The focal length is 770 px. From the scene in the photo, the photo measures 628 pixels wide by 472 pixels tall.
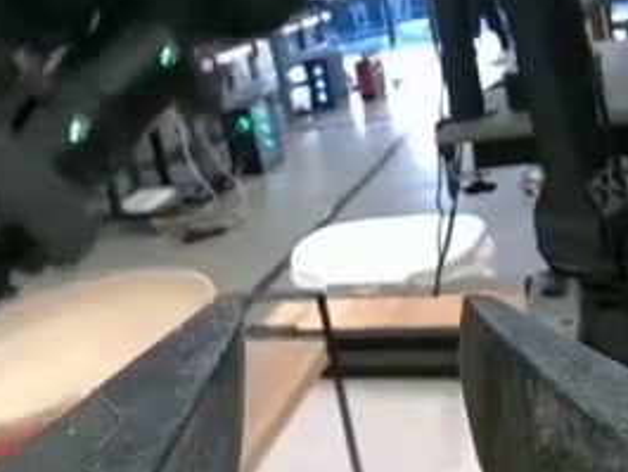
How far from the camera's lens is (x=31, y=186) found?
0.312 metres

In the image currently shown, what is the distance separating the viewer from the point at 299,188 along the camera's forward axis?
4.366 metres

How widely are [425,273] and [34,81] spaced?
1190mm

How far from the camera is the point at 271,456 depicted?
663 mm

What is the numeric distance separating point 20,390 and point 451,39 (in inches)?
30.51

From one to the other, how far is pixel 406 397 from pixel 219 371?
64.9 cm

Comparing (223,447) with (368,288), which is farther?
(368,288)

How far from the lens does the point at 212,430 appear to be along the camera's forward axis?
8.0 cm

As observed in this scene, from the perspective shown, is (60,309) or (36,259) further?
(60,309)

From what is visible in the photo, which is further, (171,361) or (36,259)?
(36,259)

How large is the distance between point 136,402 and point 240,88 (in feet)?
17.534

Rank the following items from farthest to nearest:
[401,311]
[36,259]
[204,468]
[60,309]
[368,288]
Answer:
[368,288] → [401,311] → [60,309] → [36,259] → [204,468]

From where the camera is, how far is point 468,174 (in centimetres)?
108.8

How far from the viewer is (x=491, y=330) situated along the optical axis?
9.5cm

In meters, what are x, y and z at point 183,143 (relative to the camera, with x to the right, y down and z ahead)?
(-0.787, -0.557, 4.577)

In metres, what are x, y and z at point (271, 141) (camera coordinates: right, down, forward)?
(-0.290, -0.634, 5.097)

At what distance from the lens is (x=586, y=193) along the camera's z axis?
591 mm

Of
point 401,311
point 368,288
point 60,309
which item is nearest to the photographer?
point 60,309

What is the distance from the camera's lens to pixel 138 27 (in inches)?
13.91

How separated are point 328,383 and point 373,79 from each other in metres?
4.878

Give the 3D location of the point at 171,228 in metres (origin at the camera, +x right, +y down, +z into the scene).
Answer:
(-0.757, -0.040, 4.055)

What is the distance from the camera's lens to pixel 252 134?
4.958 metres

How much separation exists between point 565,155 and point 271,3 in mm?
298
